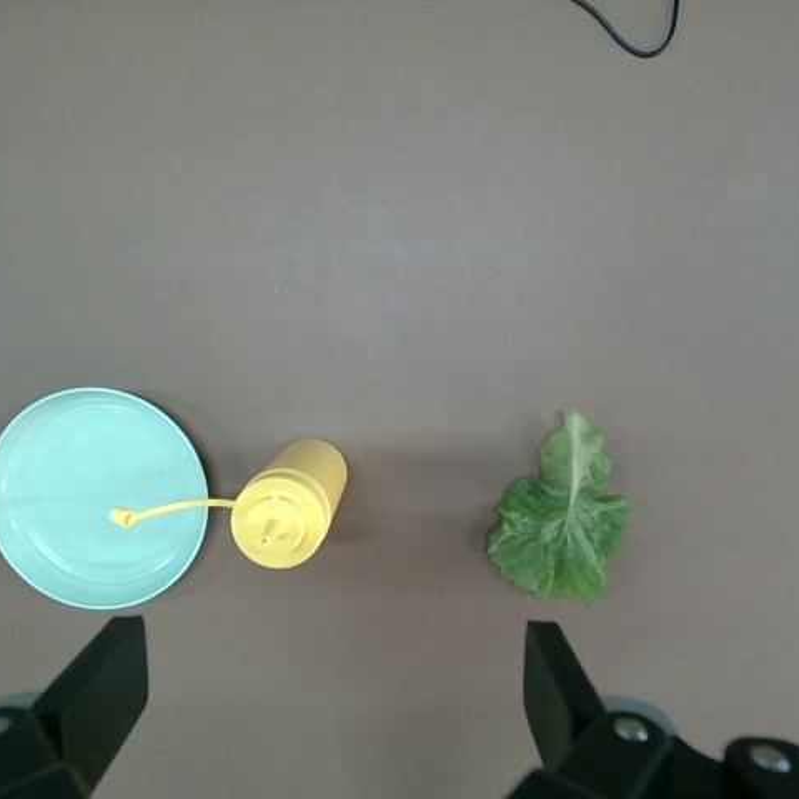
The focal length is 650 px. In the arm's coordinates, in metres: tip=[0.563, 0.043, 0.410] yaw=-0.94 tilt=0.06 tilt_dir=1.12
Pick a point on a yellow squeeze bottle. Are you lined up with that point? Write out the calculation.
Yellow squeeze bottle: at (283, 511)
Where the gripper would land: (381, 438)
Gap right in the picture ≈ -0.058 m
Gap up in the picture ≈ -0.025 m
Picture right, in the arm's axes = (cos(yaw), sin(yaw)) = (cos(-0.94), sin(-0.94)) = (0.590, -0.808)
Picture up, in the arm's axes = (-sin(yaw), cos(yaw)) = (0.808, 0.590)
Move = gap right · picture right + gap up · picture up = -0.058 · (0.590, -0.808) + (-0.025) · (0.808, 0.590) = (-0.054, 0.032) m
New position = tip + move = (0.563, 0.043) + (-0.054, 0.032) = (0.509, 0.075) m
Distance to move = √((-0.054)² + 0.032²) = 0.063 m
Lined up (within 0.02 m)? 0.063 ≥ 0.02, so no
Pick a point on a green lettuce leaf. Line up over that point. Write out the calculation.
Green lettuce leaf: at (553, 540)
Where the gripper would land: (381, 438)
Gap right in the picture ≈ 0.150 m
Gap up in the picture ≈ -0.091 m
Picture right, in the arm's axes = (cos(yaw), sin(yaw)) = (cos(-0.94), sin(-0.94)) = (0.590, -0.808)
Picture up, in the arm's axes = (-sin(yaw), cos(yaw)) = (0.808, 0.590)
Move = gap right · picture right + gap up · picture up = 0.150 · (0.590, -0.808) + (-0.091) · (0.808, 0.590) = (0.015, -0.175) m
New position = tip + move = (0.563, 0.043) + (0.015, -0.175) = (0.578, -0.132) m
Distance to move = √(0.015² + (-0.175)²) = 0.176 m
Lined up before moving (within 0.02 m)? 0.176 ≥ 0.02, so no
